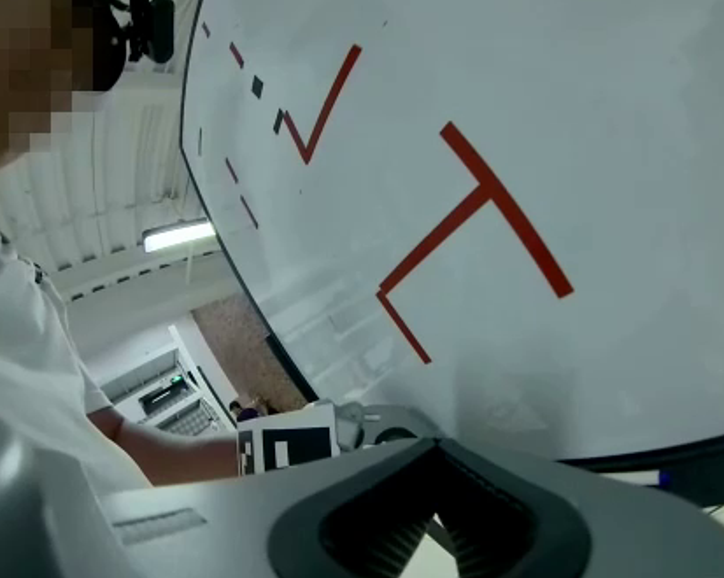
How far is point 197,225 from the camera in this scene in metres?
2.100

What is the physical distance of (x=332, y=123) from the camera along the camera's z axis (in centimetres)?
20.8

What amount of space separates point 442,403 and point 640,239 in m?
0.221

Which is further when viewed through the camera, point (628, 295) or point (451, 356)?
point (451, 356)

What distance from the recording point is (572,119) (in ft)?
0.285

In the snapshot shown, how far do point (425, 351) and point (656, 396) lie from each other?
183 mm

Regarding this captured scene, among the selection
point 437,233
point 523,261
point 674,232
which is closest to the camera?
point 674,232

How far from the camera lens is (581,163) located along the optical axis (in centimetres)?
9.1

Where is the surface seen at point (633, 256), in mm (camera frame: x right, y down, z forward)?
(128, -19, 84)

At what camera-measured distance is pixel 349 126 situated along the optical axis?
7.70 inches

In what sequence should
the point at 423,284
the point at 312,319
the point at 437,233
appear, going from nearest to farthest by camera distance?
1. the point at 437,233
2. the point at 423,284
3. the point at 312,319

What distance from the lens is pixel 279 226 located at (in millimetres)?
344

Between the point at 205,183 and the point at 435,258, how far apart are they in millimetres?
577

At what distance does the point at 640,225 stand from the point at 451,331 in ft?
0.483

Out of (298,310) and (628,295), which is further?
(298,310)

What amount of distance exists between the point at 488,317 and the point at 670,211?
126mm

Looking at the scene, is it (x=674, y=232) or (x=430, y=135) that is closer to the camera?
(x=674, y=232)

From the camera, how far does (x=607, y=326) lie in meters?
0.104

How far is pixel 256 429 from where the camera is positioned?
17.0 cm

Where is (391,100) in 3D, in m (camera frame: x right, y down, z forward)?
(0.013, -0.126, 0.159)

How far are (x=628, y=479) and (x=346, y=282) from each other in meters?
0.299

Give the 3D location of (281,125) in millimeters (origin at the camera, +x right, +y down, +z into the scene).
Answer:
(-92, -170, 265)

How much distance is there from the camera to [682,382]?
0.073m
